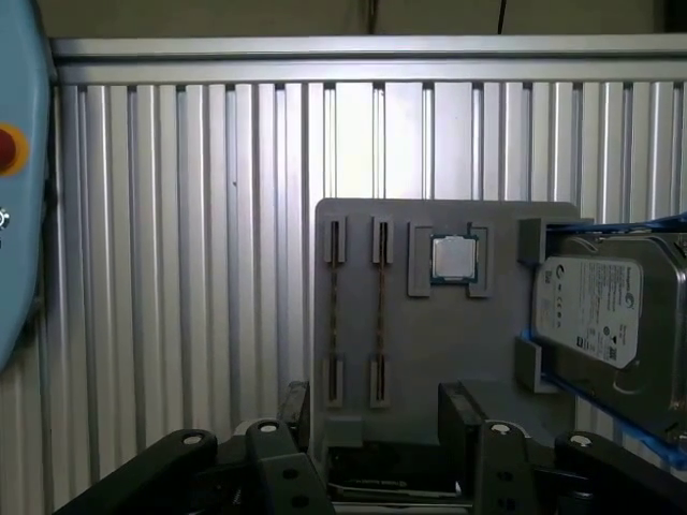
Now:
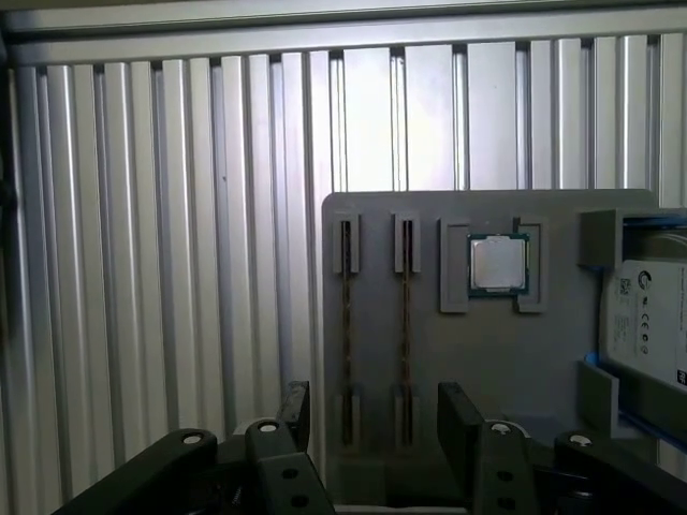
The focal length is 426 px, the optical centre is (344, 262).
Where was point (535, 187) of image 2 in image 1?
[485, 196]
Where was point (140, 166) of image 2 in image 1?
[164, 171]
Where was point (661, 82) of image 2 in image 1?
[583, 119]
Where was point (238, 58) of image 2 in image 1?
[249, 85]
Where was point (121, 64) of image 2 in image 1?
[151, 87]
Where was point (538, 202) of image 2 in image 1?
[486, 210]
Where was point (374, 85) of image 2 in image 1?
[359, 112]
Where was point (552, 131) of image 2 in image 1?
[499, 154]
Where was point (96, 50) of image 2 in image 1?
[130, 74]
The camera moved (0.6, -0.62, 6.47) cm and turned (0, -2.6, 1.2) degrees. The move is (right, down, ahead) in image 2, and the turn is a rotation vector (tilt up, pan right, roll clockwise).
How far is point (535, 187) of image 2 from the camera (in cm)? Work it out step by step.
In image 1: (485, 196)
Lens distortion: small
Corrected for the turn = (485, 196) rotated by (0, 2.6, -1.2) degrees = (505, 192)
Shift in x = 505 - 535 = -30 px
Pixels from centre = 505 - 344 = 161 px
Depth = (focal length * move right - pixels from centre * move ahead) / shift = (426 * 0.6 - 161 * 6.47) / (-30) = (255.6 - 1041.67) / (-30) = -786.07 / (-30) = 26.2 cm
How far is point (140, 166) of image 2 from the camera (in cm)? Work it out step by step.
In image 1: (164, 171)
Lens distortion: small
Corrected for the turn = (164, 171) rotated by (0, 2.6, -1.2) degrees = (185, 176)
Shift in x = 185 - 140 = 45 px
Pixels from centre = 185 - 344 = -159 px
Depth = (focal length * move right - pixels from centre * move ahead) / shift = (426 * 0.6 - (-159) * 6.47) / 45 = (255.6 - (-1028.73)) / 45 = 1284.33 / 45 = 28.5 cm
